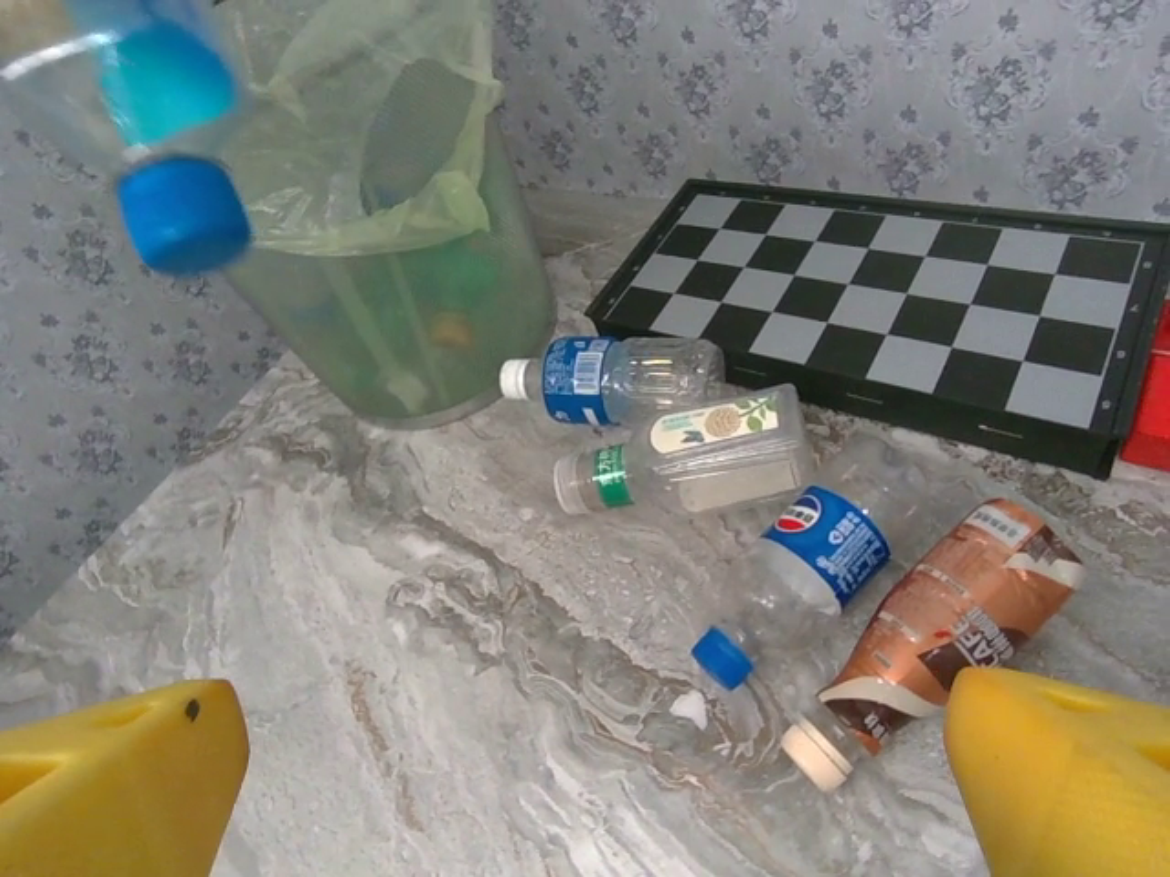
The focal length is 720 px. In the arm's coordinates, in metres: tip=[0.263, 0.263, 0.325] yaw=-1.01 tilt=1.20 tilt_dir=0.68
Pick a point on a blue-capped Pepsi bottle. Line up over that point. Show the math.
Blue-capped Pepsi bottle: pixel (816, 560)
Going straight down, the gripper lands: below the picture
Gap right in the picture ~ 0.047 m
Gap up in the picture ~ 0.163 m
Picture right, in the arm's axes = (cos(yaw), sin(yaw)) = (cos(-1.01), sin(-1.01)) = (0.532, -0.847)
Picture up, in the arm's axes = (-sin(yaw), cos(yaw)) = (0.847, 0.532)
Move = gap right * picture right + gap up * picture up = 0.047 * (0.532, -0.847) + 0.163 * (0.847, 0.532) = (0.163, 0.047) m
Target = tip + move = (0.263, 0.263) + (0.163, 0.047) = (0.426, 0.310) m
Length of the move = sqrt(0.163**2 + 0.047**2) = 0.170 m
Lined up to begin with (within 0.02 m)? 0.170 >= 0.02, so no
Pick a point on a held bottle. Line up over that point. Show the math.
Held bottle: pixel (156, 128)
Going straight down, the gripper lands: below the picture
Gap right in the picture ~ -0.111 m
Gap up in the picture ~ 0.157 m
Picture right, in the arm's axes = (cos(yaw), sin(yaw)) = (cos(-1.01), sin(-1.01)) = (0.532, -0.847)
Picture up, in the arm's axes = (-sin(yaw), cos(yaw)) = (0.847, 0.532)
Move = gap right * picture right + gap up * picture up = -0.111 * (0.532, -0.847) + 0.157 * (0.847, 0.532) = (0.074, 0.178) m
Target = tip + move = (0.263, 0.263) + (0.074, 0.178) = (0.337, 0.441) m
Length of the move = sqrt(0.074**2 + 0.178**2) = 0.193 m
Lined up to begin with (within 0.02 m)? 0.193 >= 0.02, so no
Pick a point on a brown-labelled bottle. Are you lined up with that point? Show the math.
Brown-labelled bottle: pixel (951, 612)
Going straight down, the gripper lands: below the picture
Gap right in the picture ~ 0.101 m
Gap up in the picture ~ 0.125 m
Picture right, in the arm's axes = (cos(yaw), sin(yaw)) = (cos(-1.01), sin(-1.01)) = (0.532, -0.847)
Picture up, in the arm's axes = (-sin(yaw), cos(yaw)) = (0.847, 0.532)
Move = gap right * picture right + gap up * picture up = 0.101 * (0.532, -0.847) + 0.125 * (0.847, 0.532) = (0.160, -0.019) m
Target = tip + move = (0.263, 0.263) + (0.160, -0.019) = (0.423, 0.244) m
Length of the move = sqrt(0.160**2 + (-0.019)**2) = 0.161 m
Lined up (within 0.02 m)? 0.161 >= 0.02, so no
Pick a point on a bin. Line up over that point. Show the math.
Bin: pixel (393, 274)
Going straight down, the gripper lands: below the picture
Gap right in the picture ~ -0.171 m
Gap up in the picture ~ 0.354 m
Picture right, in the arm's axes = (cos(yaw), sin(yaw)) = (cos(-1.01), sin(-1.01)) = (0.532, -0.847)
Picture up, in the arm's axes = (-sin(yaw), cos(yaw)) = (0.847, 0.532)
Move = gap right * picture right + gap up * picture up = -0.171 * (0.532, -0.847) + 0.354 * (0.847, 0.532) = (0.209, 0.333) m
Target = tip + move = (0.263, 0.263) + (0.209, 0.333) = (0.472, 0.596) m
Length of the move = sqrt(0.209**2 + 0.333**2) = 0.393 m
Lined up to begin with (within 0.02 m)? 0.393 >= 0.02, so no
